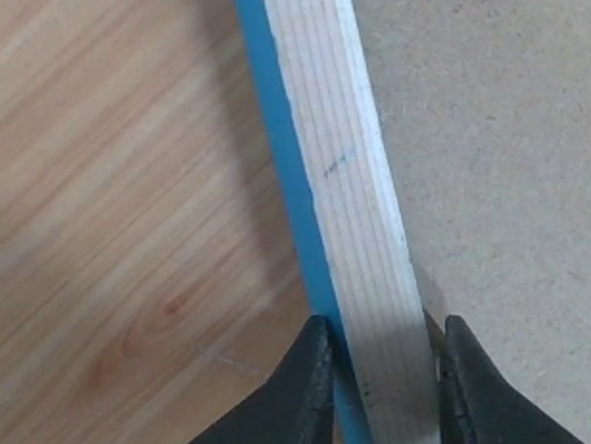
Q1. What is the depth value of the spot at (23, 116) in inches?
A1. About 5.5 inches.

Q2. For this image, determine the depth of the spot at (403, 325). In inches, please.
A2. About 5.6 inches.

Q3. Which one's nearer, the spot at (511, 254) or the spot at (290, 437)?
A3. The spot at (290, 437).

